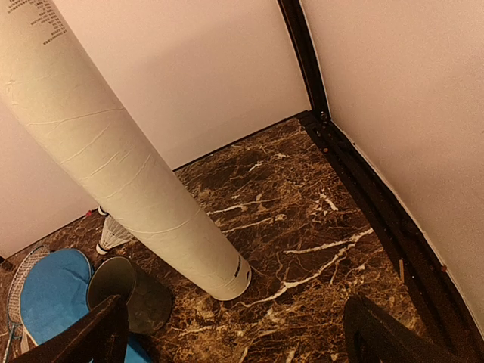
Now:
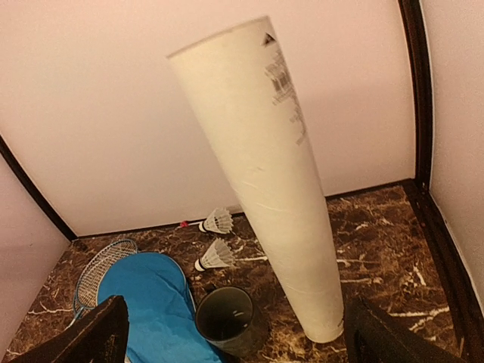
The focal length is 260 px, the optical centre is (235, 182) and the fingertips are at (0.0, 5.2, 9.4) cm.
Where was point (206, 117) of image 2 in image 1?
out of view
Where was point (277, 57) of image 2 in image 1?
out of view
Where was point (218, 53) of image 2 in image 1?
out of view
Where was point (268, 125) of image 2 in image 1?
[6, 34]
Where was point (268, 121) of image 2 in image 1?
[4, 30]
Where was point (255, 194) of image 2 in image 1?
[24, 113]
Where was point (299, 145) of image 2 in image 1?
[45, 44]
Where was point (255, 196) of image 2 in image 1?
[25, 115]
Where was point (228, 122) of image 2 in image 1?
out of view
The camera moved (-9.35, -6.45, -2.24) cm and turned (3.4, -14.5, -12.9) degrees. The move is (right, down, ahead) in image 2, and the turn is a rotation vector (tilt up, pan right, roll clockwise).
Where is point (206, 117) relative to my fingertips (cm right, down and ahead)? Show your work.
In image 1: out of view, so can't triangulate
Depth by eye ≈ 13.9 cm
Right of the camera = (x − centre x) × depth / focal length = (206 − 235) × 13.9 / 260 = -1.6 cm
Down from the camera = (y − centre y) × depth / focal length = (117 − 182) × 13.9 / 260 = -3.5 cm
Offset = (right, down, depth) − fingertips = (-1.6, -3.5, 13.9) − (0.0, 5.2, 9.4) = (-1.6, -8.7, 4.5) cm
Would closing now pinch that exact spot? no
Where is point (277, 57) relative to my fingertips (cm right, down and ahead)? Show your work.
In image 1: out of view, so can't triangulate
Depth by eye ≈ 12.6 cm
Right of the camera ≈ 2.2 cm
Down from the camera ≈ -6.6 cm
Offset = (right, down, depth) − fingertips = (2.2, -6.6, 12.6) − (0.0, 5.2, 9.4) = (2.2, -11.8, 3.2) cm
Would closing now pinch that exact spot? no
